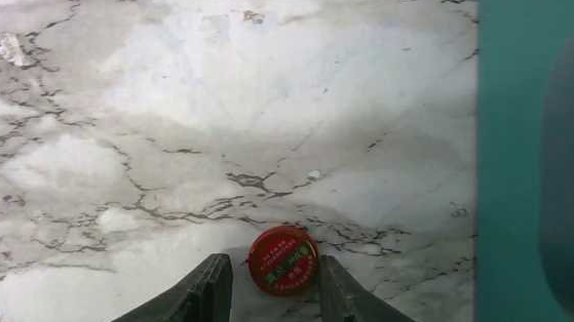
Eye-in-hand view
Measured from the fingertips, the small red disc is 0.5 cm away.
